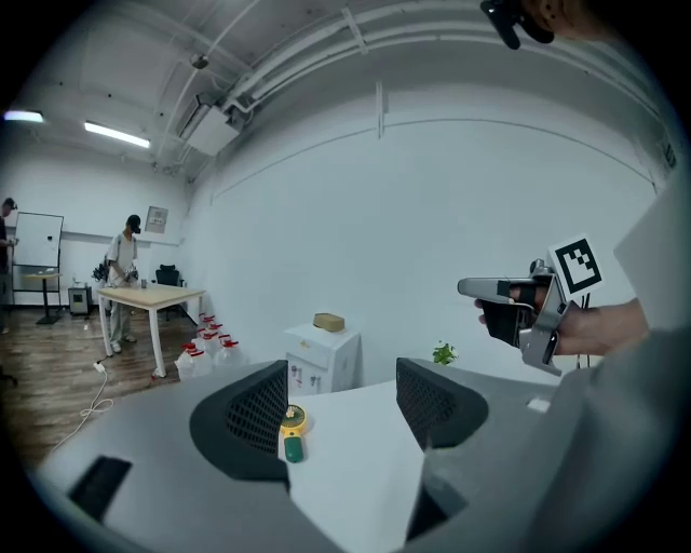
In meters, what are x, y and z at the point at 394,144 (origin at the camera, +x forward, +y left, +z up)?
(0.830, -0.315, 0.835)

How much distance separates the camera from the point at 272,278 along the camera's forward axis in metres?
1.234

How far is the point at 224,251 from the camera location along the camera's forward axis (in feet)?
5.467

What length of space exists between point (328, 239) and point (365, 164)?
0.542 m

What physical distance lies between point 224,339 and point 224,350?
104 millimetres

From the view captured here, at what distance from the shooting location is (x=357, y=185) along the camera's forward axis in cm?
93.5

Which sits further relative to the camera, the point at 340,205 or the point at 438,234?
the point at 340,205

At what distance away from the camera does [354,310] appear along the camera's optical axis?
0.913 metres

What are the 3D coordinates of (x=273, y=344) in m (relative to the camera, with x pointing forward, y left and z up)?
(1.214, 0.574, -0.544)

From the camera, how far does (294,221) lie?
1.158m

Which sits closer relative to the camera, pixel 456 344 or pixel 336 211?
pixel 456 344

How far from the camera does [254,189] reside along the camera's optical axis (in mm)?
1456

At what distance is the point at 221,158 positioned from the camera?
6.921ft

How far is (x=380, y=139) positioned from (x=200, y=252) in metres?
2.852

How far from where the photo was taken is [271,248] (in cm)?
125.5

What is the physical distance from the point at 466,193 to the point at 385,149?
0.559m

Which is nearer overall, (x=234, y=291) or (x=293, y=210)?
(x=293, y=210)

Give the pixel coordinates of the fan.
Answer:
(292, 431)
